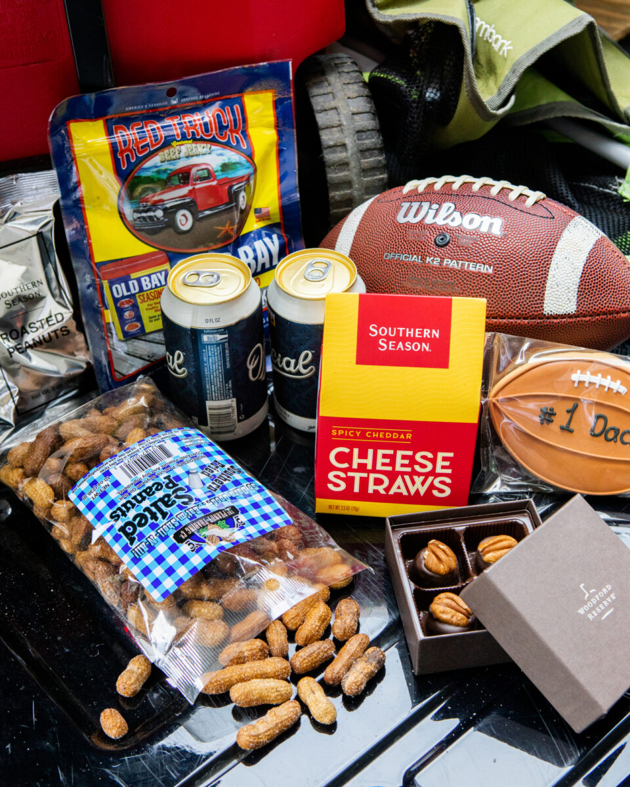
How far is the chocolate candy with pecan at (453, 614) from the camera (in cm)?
55.0
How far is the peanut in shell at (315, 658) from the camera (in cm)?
56.0
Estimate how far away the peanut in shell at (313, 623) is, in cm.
57.3
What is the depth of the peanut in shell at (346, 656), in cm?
56.2
